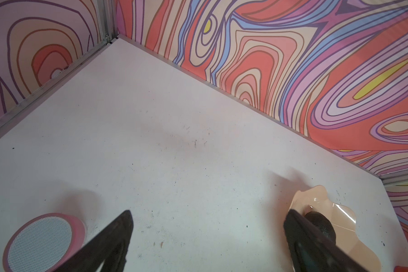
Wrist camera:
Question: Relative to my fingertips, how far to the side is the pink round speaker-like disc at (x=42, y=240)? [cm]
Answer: 19.1 cm to the left.

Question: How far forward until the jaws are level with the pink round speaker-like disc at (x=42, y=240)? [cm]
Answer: 4.7 cm.

